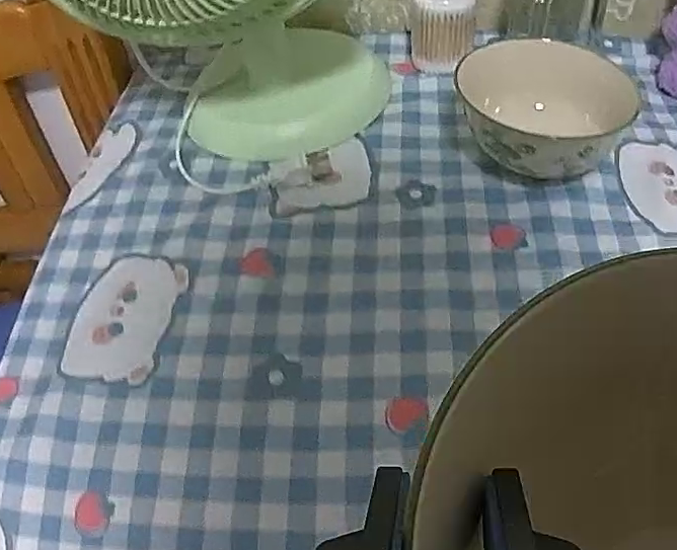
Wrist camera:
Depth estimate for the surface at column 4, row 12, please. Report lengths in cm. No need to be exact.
52
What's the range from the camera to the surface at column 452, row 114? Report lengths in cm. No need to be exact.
48
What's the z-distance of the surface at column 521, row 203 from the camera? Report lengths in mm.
415
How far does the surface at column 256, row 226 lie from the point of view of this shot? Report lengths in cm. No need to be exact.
43
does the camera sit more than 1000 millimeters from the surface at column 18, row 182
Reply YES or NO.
NO
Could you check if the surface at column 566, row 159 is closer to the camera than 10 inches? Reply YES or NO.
NO
